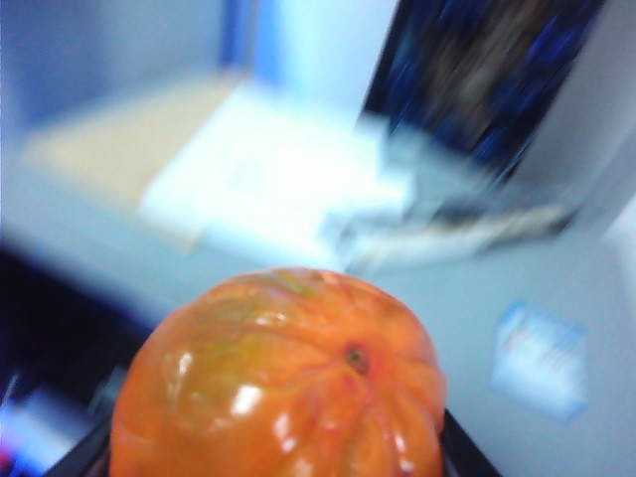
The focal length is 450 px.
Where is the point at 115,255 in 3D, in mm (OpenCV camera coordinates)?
(-121, 11, 265)

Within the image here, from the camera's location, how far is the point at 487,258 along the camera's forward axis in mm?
347

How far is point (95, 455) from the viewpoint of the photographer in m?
0.08

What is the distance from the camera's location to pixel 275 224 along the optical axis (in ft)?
1.05

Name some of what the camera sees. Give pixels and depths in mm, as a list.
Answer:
- orange [283, 384]: 80 mm

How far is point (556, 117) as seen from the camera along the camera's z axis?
589 millimetres

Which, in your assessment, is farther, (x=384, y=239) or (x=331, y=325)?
(x=384, y=239)

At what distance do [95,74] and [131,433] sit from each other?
58.1 cm

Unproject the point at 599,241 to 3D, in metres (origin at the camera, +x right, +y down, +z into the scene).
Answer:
(0.248, 0.004, 0.407)

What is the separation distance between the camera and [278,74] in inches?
31.87

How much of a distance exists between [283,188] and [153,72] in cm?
39.8

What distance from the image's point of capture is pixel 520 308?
31.0cm

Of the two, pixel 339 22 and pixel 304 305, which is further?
pixel 339 22

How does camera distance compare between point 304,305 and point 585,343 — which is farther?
point 585,343

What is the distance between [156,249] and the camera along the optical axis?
27.6cm

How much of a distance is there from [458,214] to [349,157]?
116 millimetres

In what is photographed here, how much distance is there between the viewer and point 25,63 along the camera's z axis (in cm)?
46.6

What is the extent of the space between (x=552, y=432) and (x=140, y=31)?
0.61 metres
